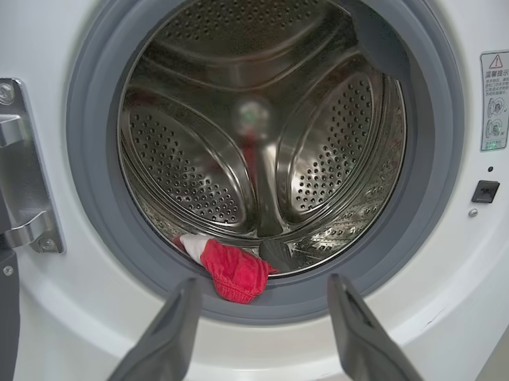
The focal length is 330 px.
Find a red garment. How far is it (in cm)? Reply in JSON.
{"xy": [235, 272], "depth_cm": 35.5}
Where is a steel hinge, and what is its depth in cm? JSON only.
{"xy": [15, 170], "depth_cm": 22.2}
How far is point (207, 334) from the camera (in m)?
0.343
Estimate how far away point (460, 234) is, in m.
0.318
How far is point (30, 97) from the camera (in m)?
0.213
